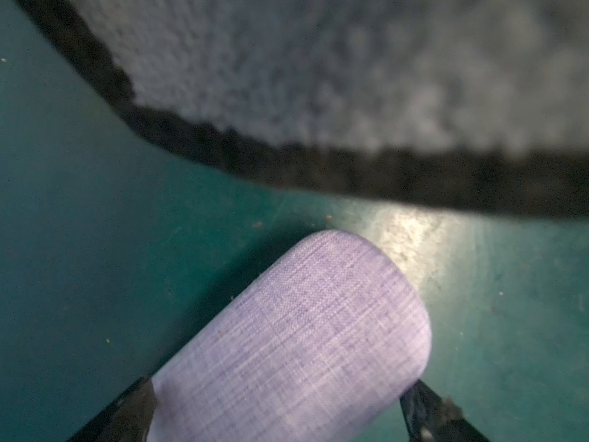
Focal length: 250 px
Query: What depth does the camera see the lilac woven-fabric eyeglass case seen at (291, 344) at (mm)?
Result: Somewhere near 85 mm.
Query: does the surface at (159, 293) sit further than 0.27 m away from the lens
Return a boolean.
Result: false
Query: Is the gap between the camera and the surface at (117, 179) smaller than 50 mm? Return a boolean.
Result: false
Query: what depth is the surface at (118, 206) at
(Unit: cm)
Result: That's 11.1 cm.
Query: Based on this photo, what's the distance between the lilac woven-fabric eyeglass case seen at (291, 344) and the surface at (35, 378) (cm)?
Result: roughly 14.6 cm
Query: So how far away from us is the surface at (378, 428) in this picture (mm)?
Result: It's roughly 131 mm from the lens.
